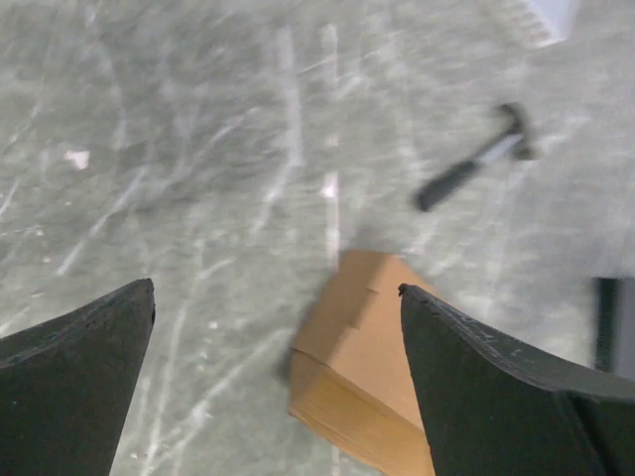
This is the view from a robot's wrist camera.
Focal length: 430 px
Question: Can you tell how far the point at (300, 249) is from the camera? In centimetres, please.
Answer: 32.6 centimetres

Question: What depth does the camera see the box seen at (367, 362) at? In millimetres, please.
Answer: 298 millimetres

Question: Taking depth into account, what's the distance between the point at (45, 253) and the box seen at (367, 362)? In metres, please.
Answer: 0.215 metres

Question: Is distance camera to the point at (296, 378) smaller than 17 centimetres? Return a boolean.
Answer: false

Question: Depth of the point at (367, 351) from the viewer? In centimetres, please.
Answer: 29.7 centimetres

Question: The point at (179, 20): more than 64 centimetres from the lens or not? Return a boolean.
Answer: false

